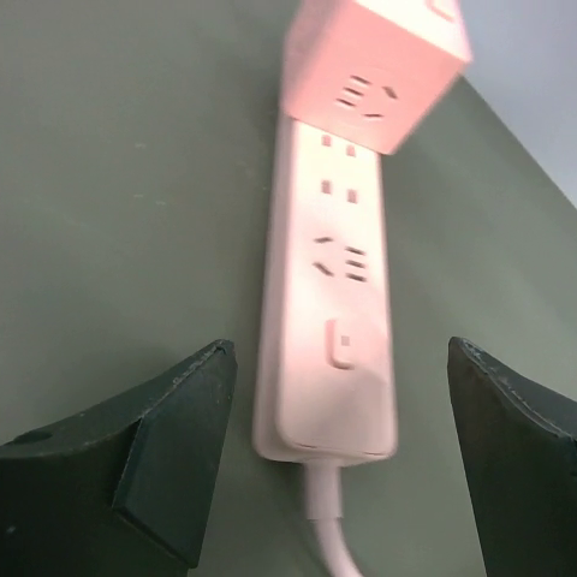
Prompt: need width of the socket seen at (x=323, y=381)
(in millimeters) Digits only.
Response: 49

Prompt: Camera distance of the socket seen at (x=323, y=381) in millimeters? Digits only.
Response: 159

